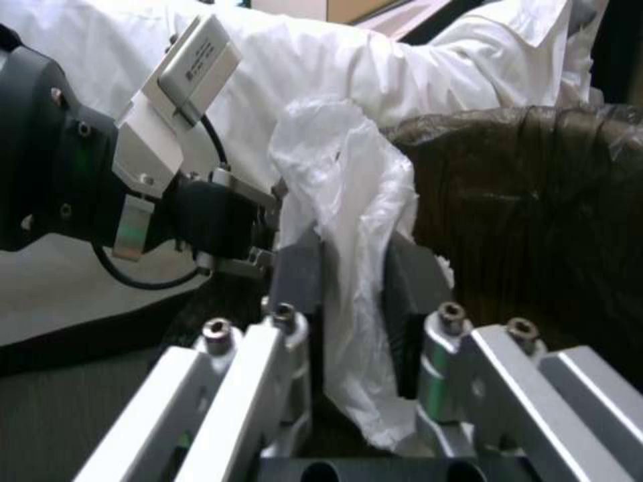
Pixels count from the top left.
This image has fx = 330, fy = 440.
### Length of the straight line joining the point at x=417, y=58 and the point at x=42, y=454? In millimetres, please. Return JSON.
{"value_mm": 645}

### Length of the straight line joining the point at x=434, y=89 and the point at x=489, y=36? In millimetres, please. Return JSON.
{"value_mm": 136}

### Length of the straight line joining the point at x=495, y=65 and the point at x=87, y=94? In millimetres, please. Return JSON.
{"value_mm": 564}

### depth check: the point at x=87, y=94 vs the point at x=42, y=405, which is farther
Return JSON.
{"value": "point at x=42, y=405"}

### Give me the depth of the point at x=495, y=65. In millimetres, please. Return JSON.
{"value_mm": 529}

